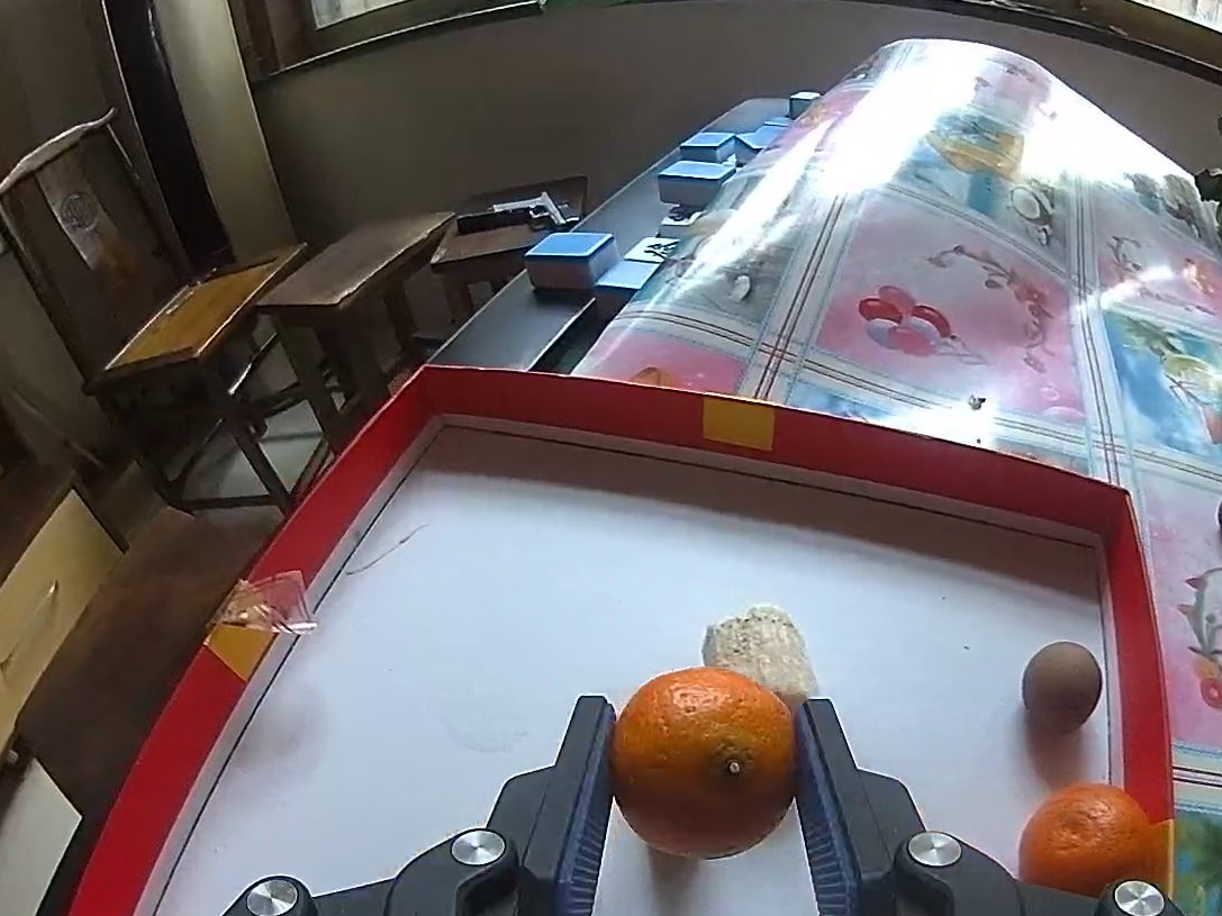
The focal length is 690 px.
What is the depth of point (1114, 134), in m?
0.437
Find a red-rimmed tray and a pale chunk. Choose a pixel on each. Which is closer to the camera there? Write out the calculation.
Red-rimmed tray: pixel (822, 436), depth ≈ 22.5 cm
Pale chunk: pixel (760, 652), depth ≈ 16.3 cm
Compare the depths: 16.3 < 22.5
Closer: pale chunk
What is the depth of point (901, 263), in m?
0.314
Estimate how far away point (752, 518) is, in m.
0.229
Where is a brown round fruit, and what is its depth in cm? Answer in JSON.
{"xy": [1059, 685], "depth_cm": 16.6}
